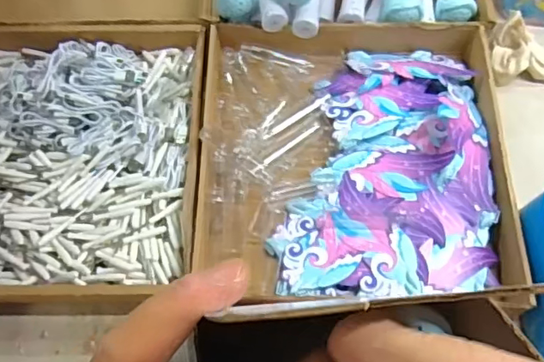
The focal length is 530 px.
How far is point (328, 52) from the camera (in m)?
0.642
